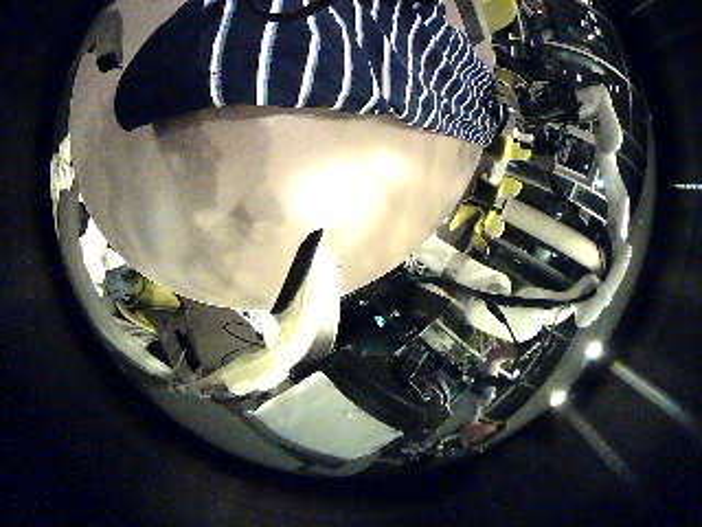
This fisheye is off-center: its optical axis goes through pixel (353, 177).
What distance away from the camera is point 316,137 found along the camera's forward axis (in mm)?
158

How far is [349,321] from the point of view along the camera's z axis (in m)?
0.388

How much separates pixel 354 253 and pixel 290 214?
13.0cm

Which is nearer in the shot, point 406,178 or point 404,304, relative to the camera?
point 406,178

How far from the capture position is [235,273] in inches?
5.90

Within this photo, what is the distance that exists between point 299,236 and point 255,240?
0.164 ft

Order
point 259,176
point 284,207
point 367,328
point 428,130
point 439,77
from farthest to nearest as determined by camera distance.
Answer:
point 367,328, point 428,130, point 439,77, point 284,207, point 259,176

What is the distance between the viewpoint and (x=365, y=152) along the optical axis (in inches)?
7.67

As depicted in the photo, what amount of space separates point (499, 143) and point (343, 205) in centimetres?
310.3

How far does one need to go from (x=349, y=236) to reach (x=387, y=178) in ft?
0.314

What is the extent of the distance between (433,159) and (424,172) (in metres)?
0.030

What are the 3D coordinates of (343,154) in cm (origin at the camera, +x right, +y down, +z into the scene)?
(-1.1, -2.5, 18.0)

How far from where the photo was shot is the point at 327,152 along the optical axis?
0.170m

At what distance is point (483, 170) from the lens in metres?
2.653

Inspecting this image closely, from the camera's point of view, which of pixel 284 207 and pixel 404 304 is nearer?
pixel 284 207

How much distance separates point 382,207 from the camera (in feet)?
0.799

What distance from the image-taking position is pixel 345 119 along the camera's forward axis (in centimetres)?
16.8

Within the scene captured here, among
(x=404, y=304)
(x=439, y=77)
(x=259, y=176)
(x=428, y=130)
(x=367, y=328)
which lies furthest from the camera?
(x=404, y=304)

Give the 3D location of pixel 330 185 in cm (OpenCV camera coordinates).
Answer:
(-2.6, 0.9, 18.4)

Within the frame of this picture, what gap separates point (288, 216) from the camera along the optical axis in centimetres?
16.7

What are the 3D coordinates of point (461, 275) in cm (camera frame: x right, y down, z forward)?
(28.3, 25.6, 34.4)

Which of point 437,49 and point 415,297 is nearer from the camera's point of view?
point 437,49

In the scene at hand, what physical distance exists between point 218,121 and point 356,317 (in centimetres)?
54.8
